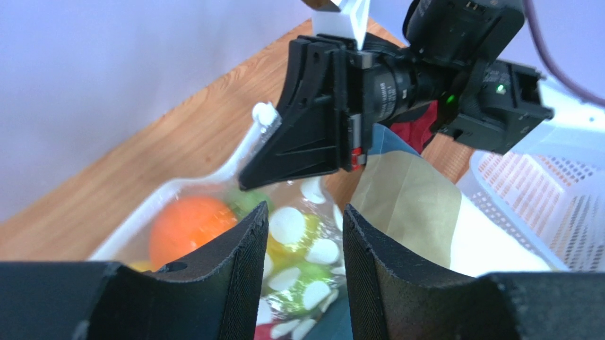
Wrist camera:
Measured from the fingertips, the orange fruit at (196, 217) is 5.5 inches away.
